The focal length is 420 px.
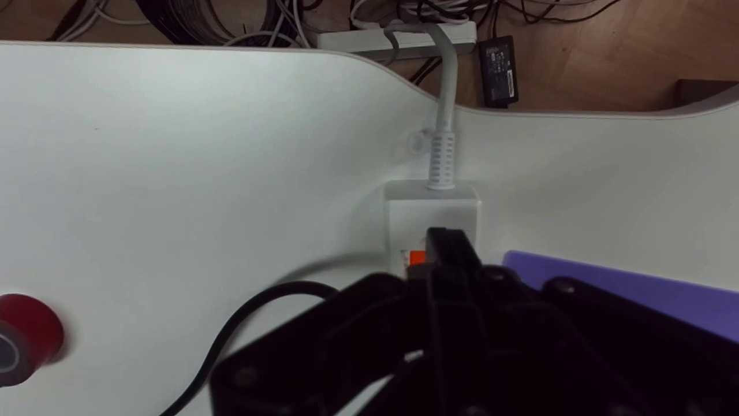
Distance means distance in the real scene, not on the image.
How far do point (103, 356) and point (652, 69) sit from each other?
112.7 cm

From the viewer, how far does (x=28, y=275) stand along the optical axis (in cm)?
27.0

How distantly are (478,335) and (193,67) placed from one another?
211 millimetres

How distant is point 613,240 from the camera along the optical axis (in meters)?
0.261

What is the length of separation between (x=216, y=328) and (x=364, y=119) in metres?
0.170

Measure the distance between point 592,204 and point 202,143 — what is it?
232mm

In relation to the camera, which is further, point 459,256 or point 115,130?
point 115,130

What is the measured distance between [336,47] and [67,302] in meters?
0.767

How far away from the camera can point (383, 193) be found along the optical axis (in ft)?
0.827

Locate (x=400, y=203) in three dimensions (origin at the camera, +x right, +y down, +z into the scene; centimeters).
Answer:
(1.5, -0.3, 21.4)

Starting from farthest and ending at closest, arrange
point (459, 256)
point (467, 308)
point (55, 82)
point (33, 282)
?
1. point (33, 282)
2. point (55, 82)
3. point (459, 256)
4. point (467, 308)

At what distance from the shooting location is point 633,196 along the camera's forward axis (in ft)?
0.828

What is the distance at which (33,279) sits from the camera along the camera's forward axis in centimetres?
27.1

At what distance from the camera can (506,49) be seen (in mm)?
919

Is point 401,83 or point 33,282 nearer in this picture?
point 401,83

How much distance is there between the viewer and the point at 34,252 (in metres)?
0.265

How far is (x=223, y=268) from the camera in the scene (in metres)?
0.269

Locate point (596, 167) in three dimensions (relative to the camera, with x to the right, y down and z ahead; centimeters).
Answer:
(13.1, -2.5, 24.7)

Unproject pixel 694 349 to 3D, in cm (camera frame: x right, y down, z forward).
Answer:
(7.3, 3.1, 9.5)

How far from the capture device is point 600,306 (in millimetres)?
111

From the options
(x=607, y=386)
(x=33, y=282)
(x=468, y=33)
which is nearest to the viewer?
(x=607, y=386)

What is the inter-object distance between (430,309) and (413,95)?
0.519ft
